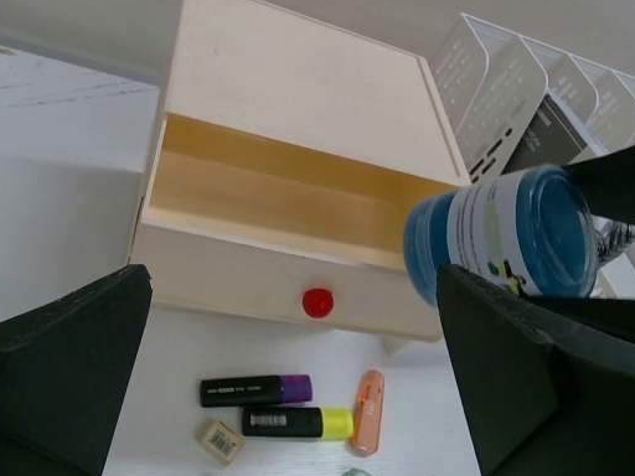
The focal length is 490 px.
<question>Looking at this photo, which side of the blue-lidded jar holds the red knob, right or left?</question>
<answer>Left</answer>
<question>Camera's view: is rightward or leftward the way to push the red knob so it ends up touching the blue-lidded jar?</question>
<answer>Rightward</answer>
<question>Which of the red knob or the blue-lidded jar has the larger y coordinate if y increases upward in the image?</question>
<answer>The blue-lidded jar</answer>
<question>If the image is revealed gradually from the bottom up, which of the blue-lidded jar or the red knob appears first?</question>
<answer>The red knob</answer>
